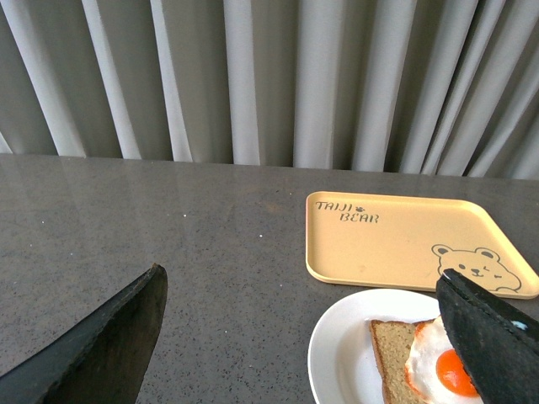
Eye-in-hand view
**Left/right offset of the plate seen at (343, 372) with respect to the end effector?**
Right by 6 centimeters.

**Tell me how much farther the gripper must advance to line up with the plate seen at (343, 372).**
Roughly 12 centimeters.

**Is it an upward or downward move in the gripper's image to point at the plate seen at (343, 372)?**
Down.

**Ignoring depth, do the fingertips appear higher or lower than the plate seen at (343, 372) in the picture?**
Higher.

